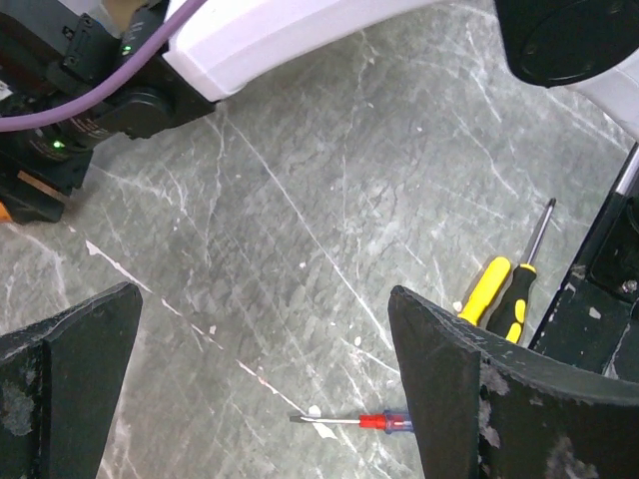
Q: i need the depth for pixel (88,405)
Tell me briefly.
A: Pixel (88,405) has a depth from the camera of 105 millimeters.
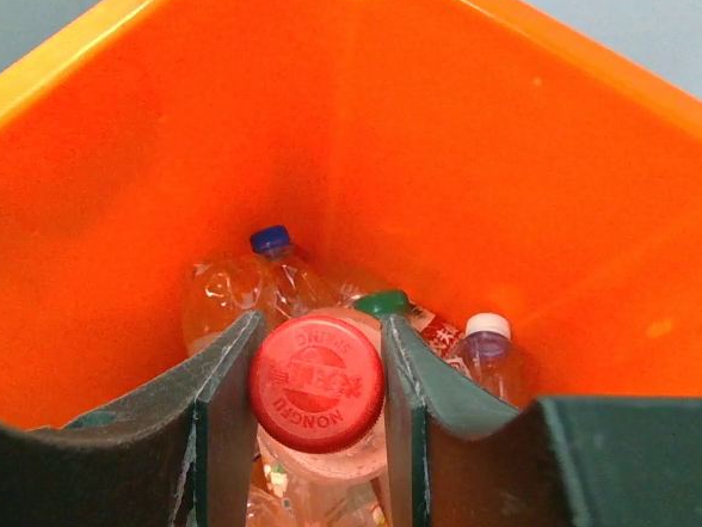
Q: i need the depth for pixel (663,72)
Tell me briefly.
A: Pixel (663,72) has a depth from the camera of 470 millimeters.
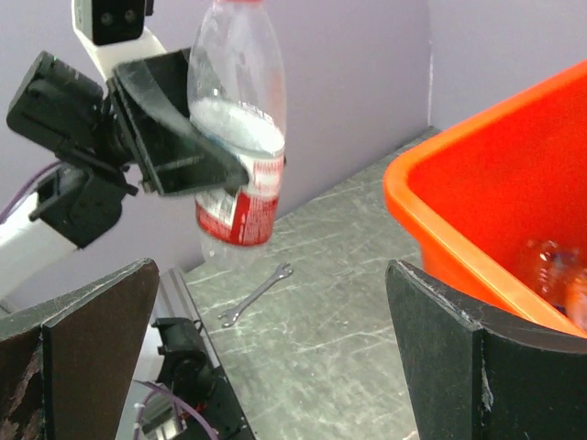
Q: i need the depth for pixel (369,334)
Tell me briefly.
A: Pixel (369,334) has a depth from the camera of 640 millimeters.
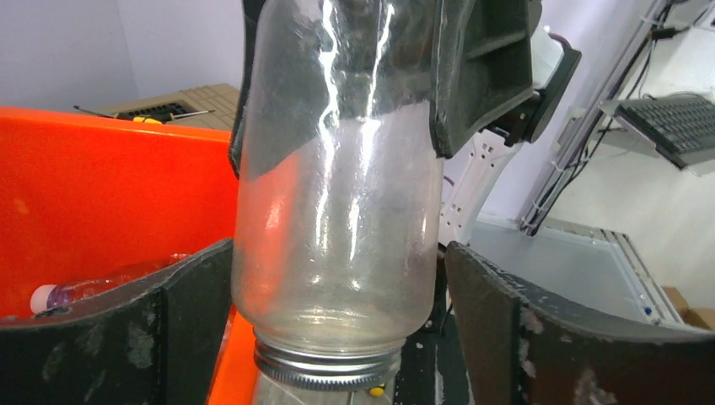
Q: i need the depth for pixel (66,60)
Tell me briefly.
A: Pixel (66,60) has a depth from the camera of 679 millimeters.
